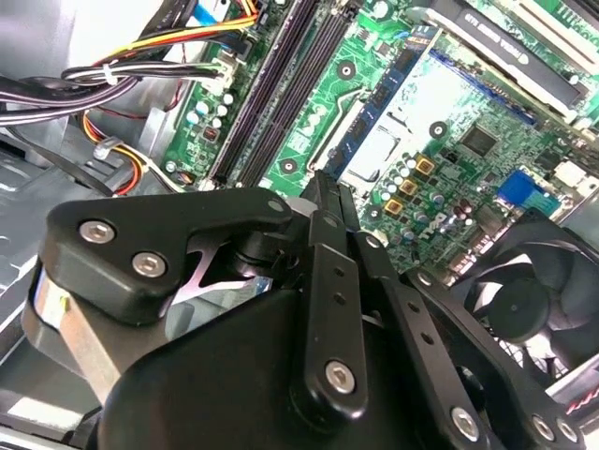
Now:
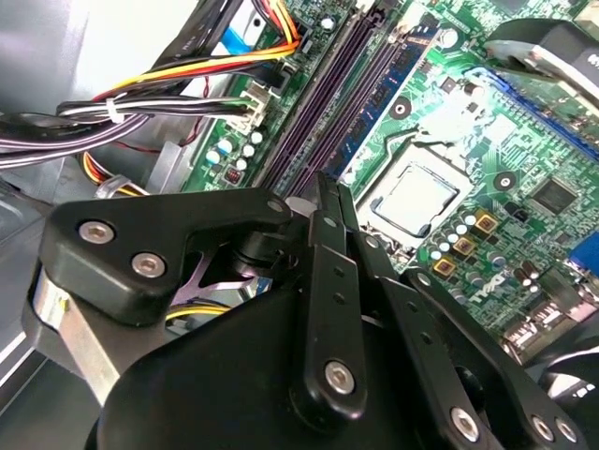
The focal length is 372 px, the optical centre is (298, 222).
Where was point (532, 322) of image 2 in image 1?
[472, 253]
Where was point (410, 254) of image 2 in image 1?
[364, 197]
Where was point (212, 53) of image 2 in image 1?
[187, 25]
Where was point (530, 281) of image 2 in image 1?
[465, 215]
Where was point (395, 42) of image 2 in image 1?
[337, 14]
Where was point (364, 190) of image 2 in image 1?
[322, 142]
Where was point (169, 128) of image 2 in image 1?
[154, 97]
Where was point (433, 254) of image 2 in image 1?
[384, 196]
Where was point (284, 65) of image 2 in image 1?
[247, 35]
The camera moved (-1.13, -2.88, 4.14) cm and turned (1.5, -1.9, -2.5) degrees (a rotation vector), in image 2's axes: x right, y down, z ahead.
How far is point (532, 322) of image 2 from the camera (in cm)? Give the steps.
Match in image 1: (472, 253)
Lens distortion: small
Without the rotation = (472, 253) rotated by (-1.5, 1.9, 2.5) degrees = (486, 271)
Parallax in y = 271 - 322 = -51 px
Pixels from centre = 271 - 222 = 49 px
Depth = (focal length * move down - pixels from centre * move ahead) / parallax = (372 * (-2.88) - 49 * 4.14) / (-51) = (-1071.36 - 202.86) / (-51) = -1274.22 / (-51) = 25.0 cm
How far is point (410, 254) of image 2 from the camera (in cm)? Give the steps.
Match in image 1: (364, 197)
Lens distortion: small
Without the rotation = (364, 197) rotated by (-1.5, 1.9, 2.5) degrees = (378, 210)
Parallax in y = 210 - 254 = -44 px
Pixels from centre = 210 - 222 = -12 px
Depth = (focal length * move down - pixels from centre * move ahead) / parallax = (372 * (-2.88) - (-12) * 4.14) / (-44) = (-1071.36 - (-49.68)) / (-44) = -1021.68 / (-44) = 23.2 cm
